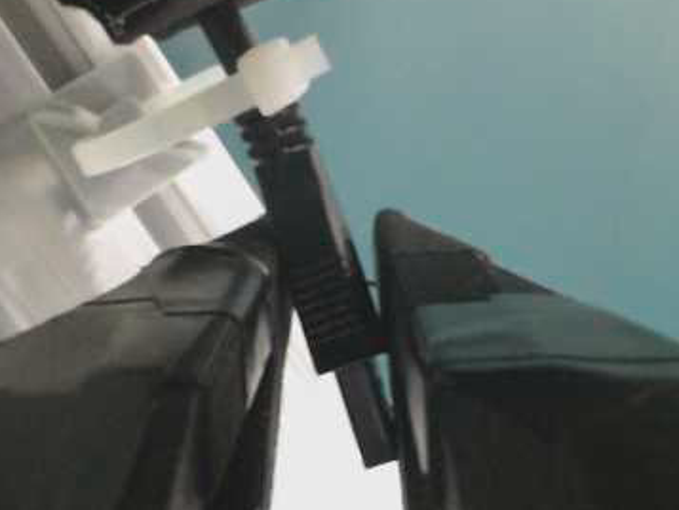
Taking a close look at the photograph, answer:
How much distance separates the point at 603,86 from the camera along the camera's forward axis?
261mm

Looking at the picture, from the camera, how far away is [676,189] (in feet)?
0.885

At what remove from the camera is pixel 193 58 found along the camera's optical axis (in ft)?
0.688

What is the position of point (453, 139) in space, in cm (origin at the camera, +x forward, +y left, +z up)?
(23.9, -2.3, 2.3)

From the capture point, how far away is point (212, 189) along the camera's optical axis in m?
0.184

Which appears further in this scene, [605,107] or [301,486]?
[605,107]

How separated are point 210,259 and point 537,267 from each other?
0.411 feet

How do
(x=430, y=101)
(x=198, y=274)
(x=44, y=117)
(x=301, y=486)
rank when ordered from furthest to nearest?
1. (x=430, y=101)
2. (x=301, y=486)
3. (x=44, y=117)
4. (x=198, y=274)

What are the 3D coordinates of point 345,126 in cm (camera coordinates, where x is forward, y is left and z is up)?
(22.6, -0.1, 2.4)

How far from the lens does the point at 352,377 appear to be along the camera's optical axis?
13.8 cm

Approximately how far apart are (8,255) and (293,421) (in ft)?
0.166

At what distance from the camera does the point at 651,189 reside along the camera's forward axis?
0.872 ft

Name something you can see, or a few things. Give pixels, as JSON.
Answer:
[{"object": "dark USB cable", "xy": [326, 271]}]

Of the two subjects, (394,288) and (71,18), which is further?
(71,18)

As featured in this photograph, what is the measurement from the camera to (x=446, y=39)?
0.787 feet

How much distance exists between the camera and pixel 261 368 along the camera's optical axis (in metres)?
0.120

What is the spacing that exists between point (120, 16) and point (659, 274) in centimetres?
16.7

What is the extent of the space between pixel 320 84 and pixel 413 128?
2.2 cm
